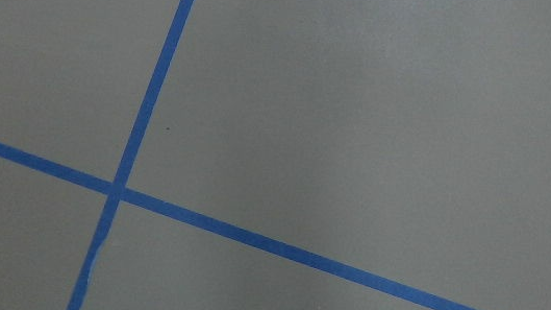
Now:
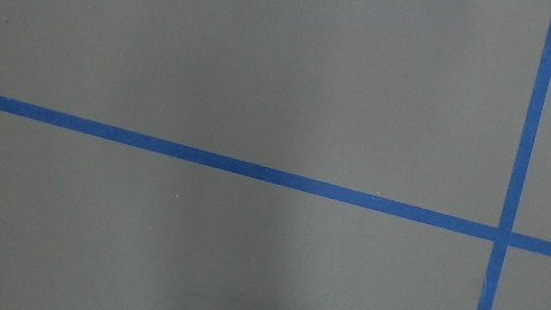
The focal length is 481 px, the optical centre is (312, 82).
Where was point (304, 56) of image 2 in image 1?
[447, 179]
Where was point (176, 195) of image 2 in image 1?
[317, 306]
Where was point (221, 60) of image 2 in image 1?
[367, 177]
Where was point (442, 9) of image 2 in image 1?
out of view
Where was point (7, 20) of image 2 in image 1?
[167, 126]
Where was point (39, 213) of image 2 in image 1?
out of view
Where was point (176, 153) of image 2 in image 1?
[319, 266]
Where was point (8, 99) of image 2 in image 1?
[164, 202]
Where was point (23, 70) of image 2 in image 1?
[179, 175]
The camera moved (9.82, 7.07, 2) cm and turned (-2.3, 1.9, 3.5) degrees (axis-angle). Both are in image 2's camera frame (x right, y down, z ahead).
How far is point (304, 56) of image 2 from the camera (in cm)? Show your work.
Match in image 1: (447, 179)
Lens distortion: small
With the camera's turn undone = (447, 179) rotated by (2.3, -1.9, -3.5) degrees = (434, 151)
Parallax in x = 434 - 304 = 130 px
Pixels from centre = 434 - 312 = 122 px
Depth = (focal length * move right - pixels from centre * move ahead) / parallax = (481 * 9.82 - 122 * 2) / 130 = (4723.42 - 244) / 130 = 4479.42 / 130 = 34.5 cm
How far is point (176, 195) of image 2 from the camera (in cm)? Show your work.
Match in image 1: (317, 306)
Lens distortion: small
With the camera's turn undone = (317, 306) rotated by (2.3, -1.9, -3.5) degrees = (314, 283)
Parallax in x = 314 - 176 = 138 px
Pixels from centre = 314 - 312 = 2 px
Depth = (focal length * move right - pixels from centre * move ahead) / parallax = (481 * 9.82 - 2 * 2) / 138 = (4723.42 - 4) / 138 = 4719.42 / 138 = 34.2 cm
